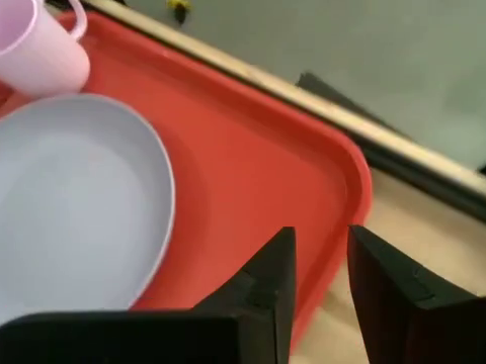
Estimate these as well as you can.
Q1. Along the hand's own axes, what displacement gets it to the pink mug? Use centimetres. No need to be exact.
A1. 25 left / 6 up / 26 forward

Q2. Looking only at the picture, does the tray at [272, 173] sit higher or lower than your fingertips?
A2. higher

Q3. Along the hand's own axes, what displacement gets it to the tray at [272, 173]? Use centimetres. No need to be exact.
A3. 3 left / 5 down / 22 forward

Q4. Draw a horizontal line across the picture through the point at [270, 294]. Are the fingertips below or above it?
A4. above

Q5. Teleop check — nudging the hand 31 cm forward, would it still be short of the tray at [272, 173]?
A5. no

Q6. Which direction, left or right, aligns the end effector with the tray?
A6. left

